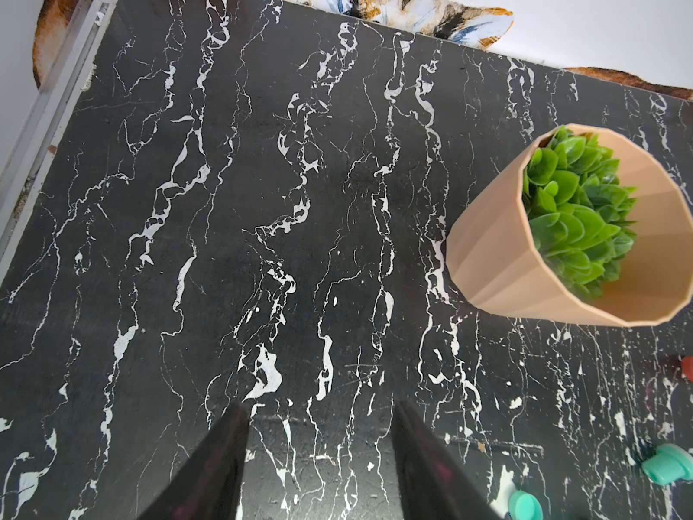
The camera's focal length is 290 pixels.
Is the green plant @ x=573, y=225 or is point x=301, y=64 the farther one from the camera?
Point x=301, y=64
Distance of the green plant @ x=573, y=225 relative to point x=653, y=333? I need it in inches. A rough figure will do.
10in
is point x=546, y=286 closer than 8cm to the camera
No
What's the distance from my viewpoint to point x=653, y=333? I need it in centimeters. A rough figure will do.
34cm
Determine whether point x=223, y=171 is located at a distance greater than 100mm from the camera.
Yes
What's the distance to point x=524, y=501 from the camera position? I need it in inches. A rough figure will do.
11in
